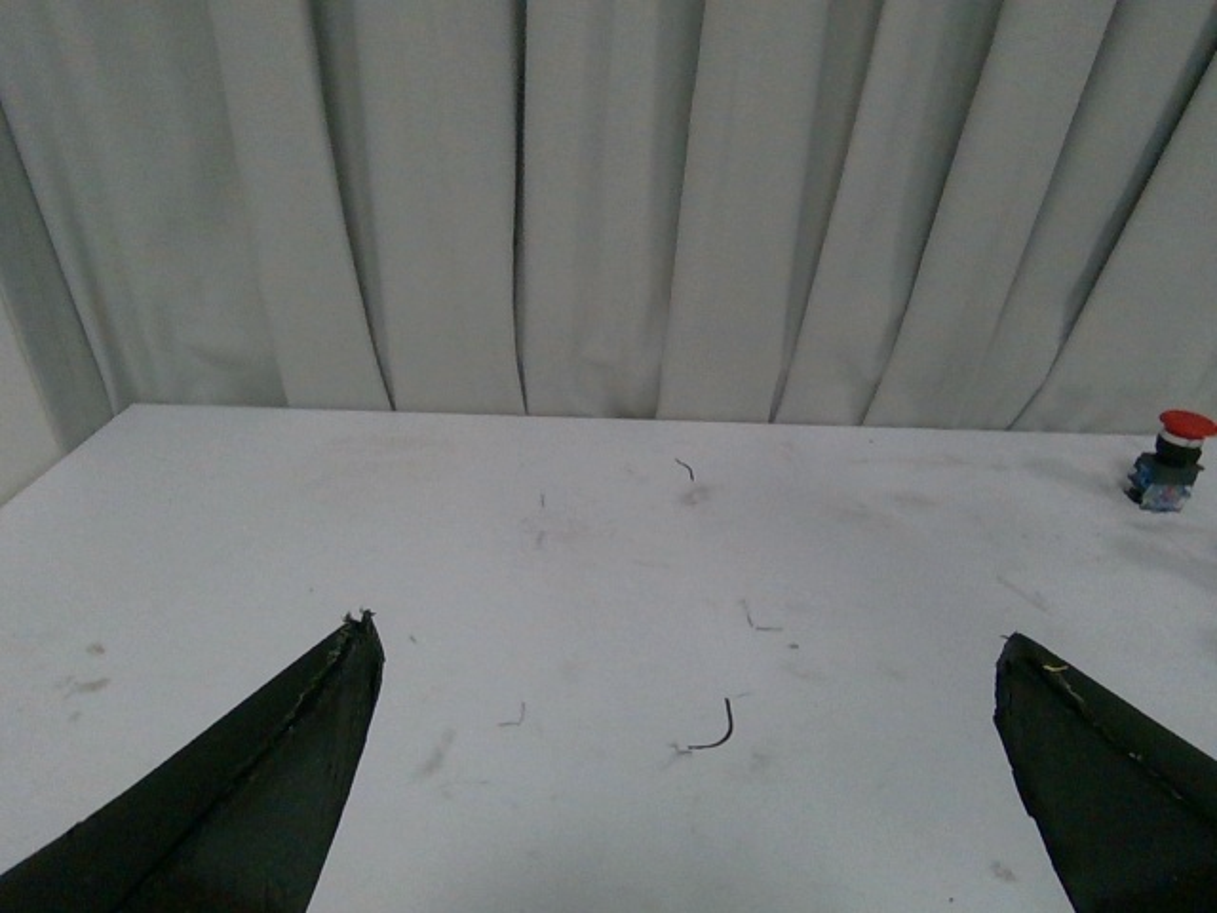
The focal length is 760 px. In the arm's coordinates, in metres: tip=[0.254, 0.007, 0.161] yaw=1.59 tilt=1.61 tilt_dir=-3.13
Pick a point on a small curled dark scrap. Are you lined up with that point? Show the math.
Small curled dark scrap: at (731, 725)
Spot straight below the gripper: below the image
Gap right in the image ≈ 0.067 m
Gap up in the image ≈ 0.219 m
Image right, in the arm's axes = (cos(yaw), sin(yaw)) = (cos(1.59), sin(1.59)) = (-0.019, 1.000)
Image up, in the arm's axes = (-sin(yaw), cos(yaw)) = (-1.000, -0.019)
Move = gap right × image right + gap up × image up = 0.067 × (-0.019, 1.000) + 0.219 × (-1.000, -0.019) = (-0.220, 0.063) m
Target = tip + move = (0.254, 0.007) + (-0.220, 0.063) = (0.034, 0.070) m
Length of the move = √((-0.220)² + 0.063²) = 0.229 m
Lined up (within 0.02 m)? 0.229 ≥ 0.02, so no
